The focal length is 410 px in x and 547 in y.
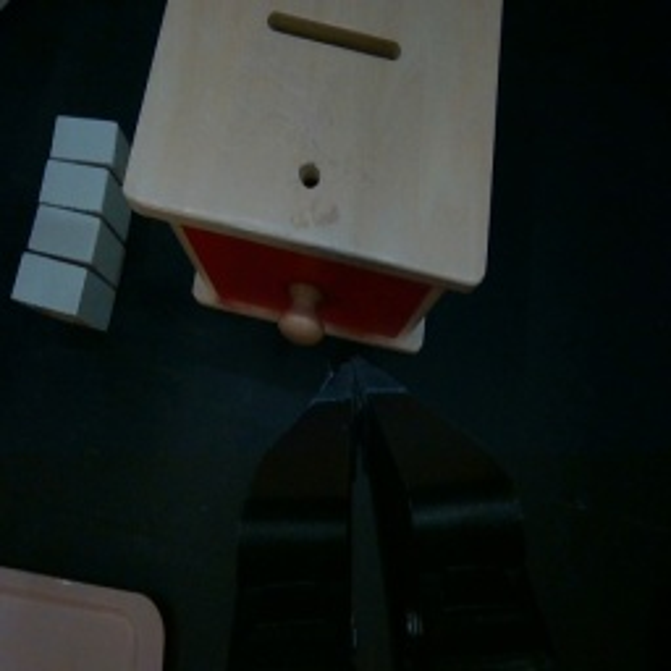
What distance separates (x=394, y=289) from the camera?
0.636ft

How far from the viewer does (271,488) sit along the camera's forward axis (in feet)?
0.257

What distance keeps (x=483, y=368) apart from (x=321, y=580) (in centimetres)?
22.4

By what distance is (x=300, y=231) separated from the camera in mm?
166

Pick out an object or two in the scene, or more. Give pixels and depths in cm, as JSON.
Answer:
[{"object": "small round knob", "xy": [305, 326], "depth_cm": 20.6}, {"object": "small grey-pink block", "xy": [69, 221], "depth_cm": 23.9}]

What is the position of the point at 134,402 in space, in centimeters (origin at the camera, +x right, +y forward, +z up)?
(-12.5, 25.5, -2.6)

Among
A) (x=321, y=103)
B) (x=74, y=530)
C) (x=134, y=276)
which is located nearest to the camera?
(x=321, y=103)

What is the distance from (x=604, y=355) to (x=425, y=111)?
0.193m

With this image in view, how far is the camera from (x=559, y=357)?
0.276 m

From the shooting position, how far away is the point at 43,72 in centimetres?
29.2

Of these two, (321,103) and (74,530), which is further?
(74,530)

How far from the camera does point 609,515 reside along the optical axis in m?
0.259

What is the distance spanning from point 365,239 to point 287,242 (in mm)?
32

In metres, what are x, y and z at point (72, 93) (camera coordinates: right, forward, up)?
(-0.187, 0.291, 0.135)

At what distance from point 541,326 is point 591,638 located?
0.481ft

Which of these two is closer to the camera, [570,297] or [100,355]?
[100,355]

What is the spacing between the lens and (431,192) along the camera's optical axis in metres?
0.171

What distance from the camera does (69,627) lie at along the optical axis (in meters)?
0.228
